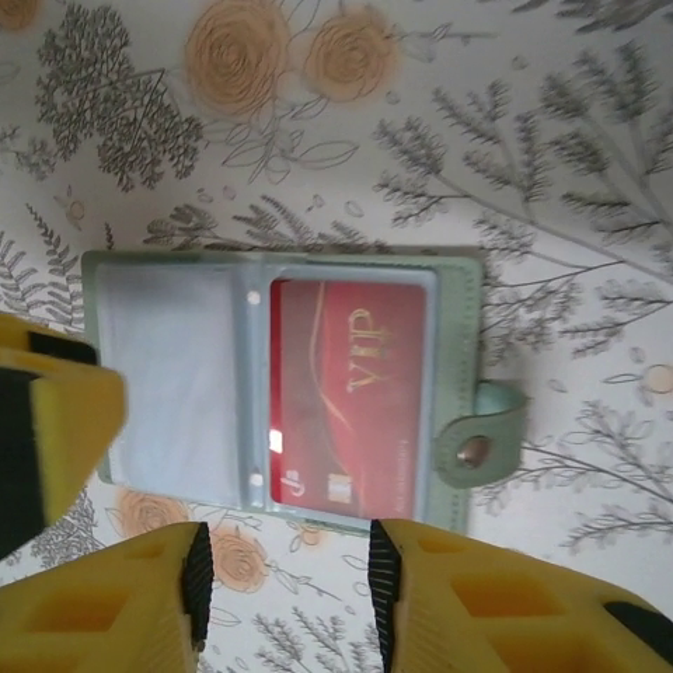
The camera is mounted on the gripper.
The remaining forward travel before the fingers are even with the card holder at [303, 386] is 10.1 centimeters.
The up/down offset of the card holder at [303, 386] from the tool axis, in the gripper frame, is 2.8 centimeters down.
